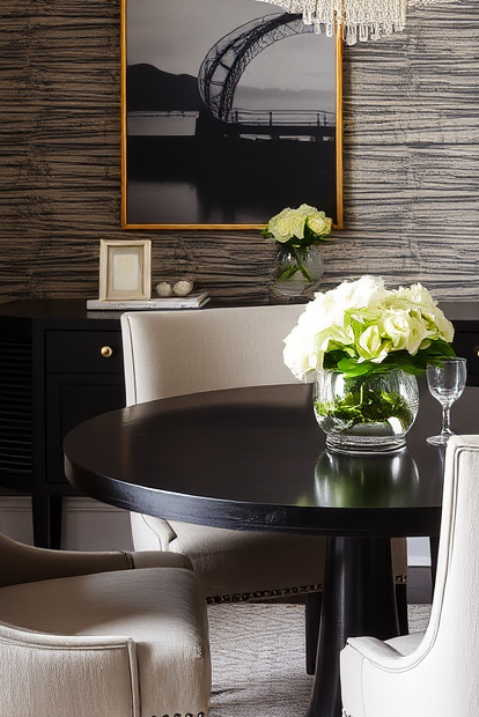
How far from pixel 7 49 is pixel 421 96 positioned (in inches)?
51.7

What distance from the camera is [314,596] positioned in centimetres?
313

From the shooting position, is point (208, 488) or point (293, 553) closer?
point (208, 488)

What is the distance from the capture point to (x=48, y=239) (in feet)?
14.5

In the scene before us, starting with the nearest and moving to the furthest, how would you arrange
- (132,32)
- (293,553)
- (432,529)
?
(432,529)
(293,553)
(132,32)

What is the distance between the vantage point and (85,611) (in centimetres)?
249

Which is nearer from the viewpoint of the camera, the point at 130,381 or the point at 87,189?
the point at 130,381

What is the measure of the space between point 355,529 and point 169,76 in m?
2.45

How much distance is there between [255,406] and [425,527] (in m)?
0.88

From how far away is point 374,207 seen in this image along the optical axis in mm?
4301

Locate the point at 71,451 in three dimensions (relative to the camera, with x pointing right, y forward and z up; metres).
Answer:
(-0.30, 2.56, -0.16)

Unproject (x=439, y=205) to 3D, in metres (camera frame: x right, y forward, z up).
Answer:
(0.62, 4.28, 0.47)

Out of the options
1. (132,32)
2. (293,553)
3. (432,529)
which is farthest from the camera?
(132,32)

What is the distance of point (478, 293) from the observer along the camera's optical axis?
4.31m

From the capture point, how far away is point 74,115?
14.3ft

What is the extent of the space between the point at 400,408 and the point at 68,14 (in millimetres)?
2314

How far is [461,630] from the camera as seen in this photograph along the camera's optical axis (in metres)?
1.96

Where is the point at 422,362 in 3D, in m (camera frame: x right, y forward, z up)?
(0.32, 2.46, -0.01)

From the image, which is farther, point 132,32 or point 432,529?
point 132,32

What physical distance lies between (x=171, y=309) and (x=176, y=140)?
0.57m

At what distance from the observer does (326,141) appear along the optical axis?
14.0 feet

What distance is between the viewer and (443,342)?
2510 millimetres

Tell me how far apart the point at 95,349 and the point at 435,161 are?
120cm
